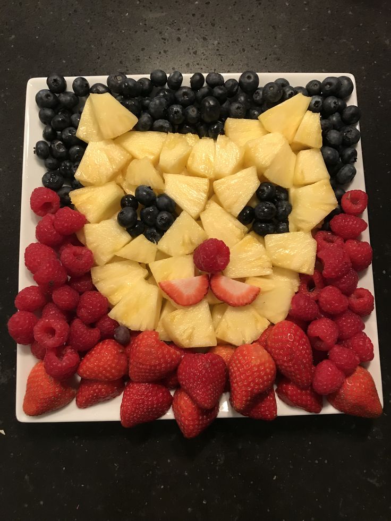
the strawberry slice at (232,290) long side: 35 millimetres
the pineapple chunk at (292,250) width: 39 millimetres
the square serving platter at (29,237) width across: 266 millimetres
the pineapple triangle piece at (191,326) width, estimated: 37 millimetres
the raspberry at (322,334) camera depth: 363 millimetres
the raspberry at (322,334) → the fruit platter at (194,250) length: 110 millimetres
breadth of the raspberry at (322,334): 22 millimetres
